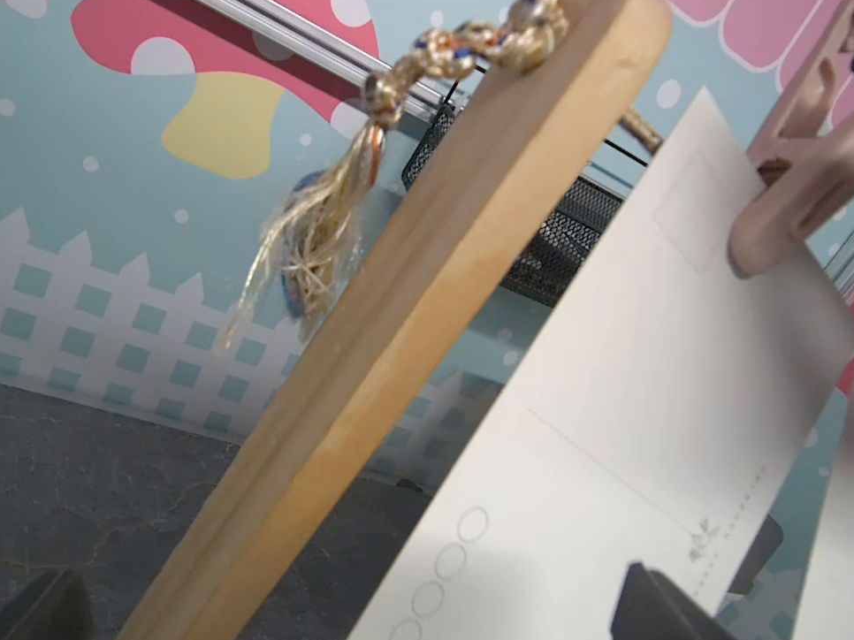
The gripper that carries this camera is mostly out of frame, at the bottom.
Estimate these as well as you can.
Work out how far left or right the pink clothespin seen at (818, 169) is from the claw. Tell me briefly.
For the pink clothespin seen at (818, 169): 4.2 in right.
How far does the TCP still need to travel forward to reach the level of the pink clothespin seen at (818, 169)? Tell me briefly.
2.6 in in the pointing direction.
Would you say the end effector should go up or down, in its camera view, to point directly at the pink clothespin seen at (818, 169)? Tell me briefly.
Camera frame says up.
